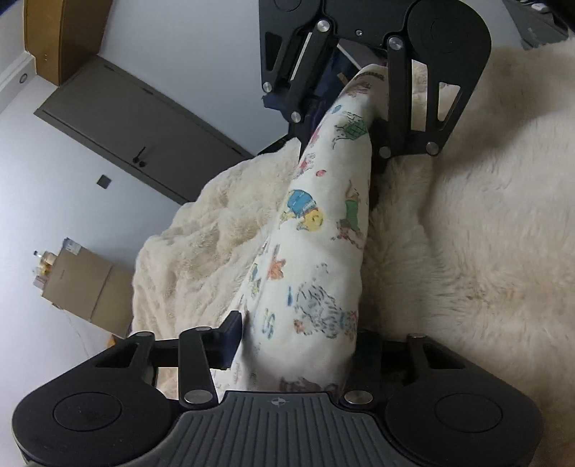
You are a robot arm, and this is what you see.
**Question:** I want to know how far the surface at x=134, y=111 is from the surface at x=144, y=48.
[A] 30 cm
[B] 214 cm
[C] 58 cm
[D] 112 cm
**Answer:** [C]

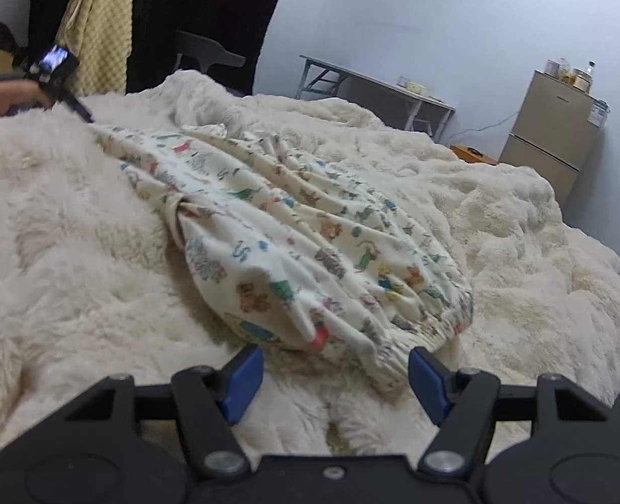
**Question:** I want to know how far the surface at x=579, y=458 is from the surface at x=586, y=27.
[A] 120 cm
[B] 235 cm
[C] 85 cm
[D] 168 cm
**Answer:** [B]

